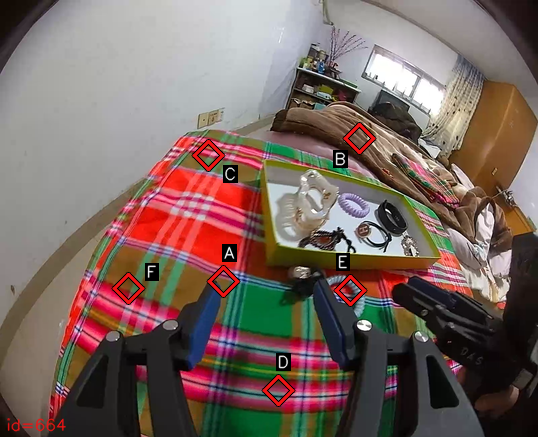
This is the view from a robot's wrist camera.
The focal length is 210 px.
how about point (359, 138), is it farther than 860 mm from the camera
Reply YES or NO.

NO

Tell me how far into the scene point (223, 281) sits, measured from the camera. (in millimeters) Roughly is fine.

172 mm

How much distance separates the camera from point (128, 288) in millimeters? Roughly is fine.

139 mm

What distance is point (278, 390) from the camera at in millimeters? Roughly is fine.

120 mm

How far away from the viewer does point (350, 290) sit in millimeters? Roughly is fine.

196 mm

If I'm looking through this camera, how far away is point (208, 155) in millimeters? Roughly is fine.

296 mm

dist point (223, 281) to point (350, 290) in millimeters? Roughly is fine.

127 mm

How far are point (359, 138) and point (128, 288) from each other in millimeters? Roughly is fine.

685 mm

